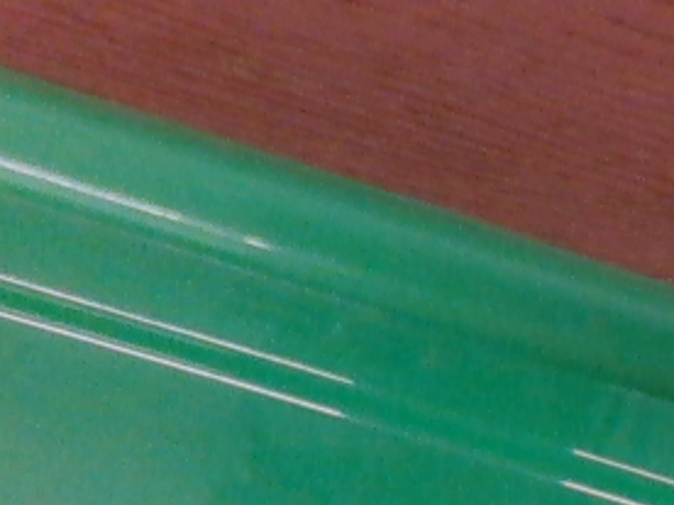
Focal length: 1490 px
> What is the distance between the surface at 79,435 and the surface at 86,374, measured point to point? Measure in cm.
1.2 cm
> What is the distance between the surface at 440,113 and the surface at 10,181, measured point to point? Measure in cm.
14.1 cm
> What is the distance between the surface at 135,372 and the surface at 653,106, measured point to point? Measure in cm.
11.4 cm
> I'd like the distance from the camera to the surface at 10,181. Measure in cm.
16.9 cm from the camera.
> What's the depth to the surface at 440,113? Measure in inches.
That's 11.7 in.
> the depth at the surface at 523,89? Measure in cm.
29.7 cm.
